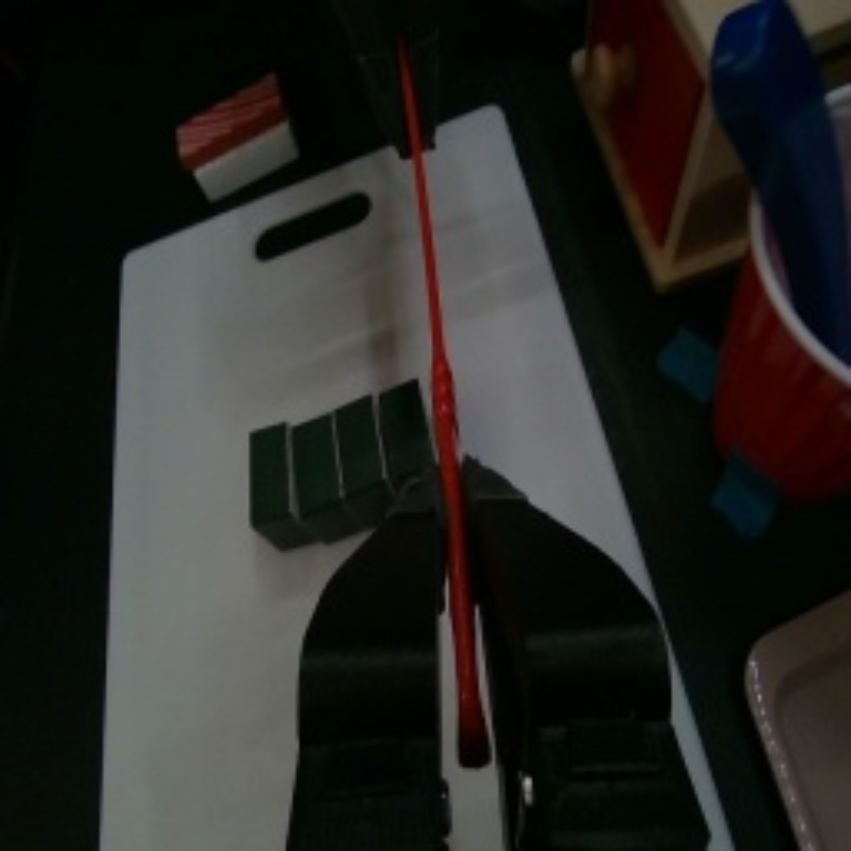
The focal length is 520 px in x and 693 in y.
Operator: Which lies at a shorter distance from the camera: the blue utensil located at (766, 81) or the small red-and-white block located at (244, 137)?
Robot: The blue utensil is the nearer one.
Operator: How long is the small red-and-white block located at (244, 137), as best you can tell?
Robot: It's 68 mm long.
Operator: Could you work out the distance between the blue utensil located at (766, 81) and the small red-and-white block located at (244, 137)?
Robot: approx 281 mm
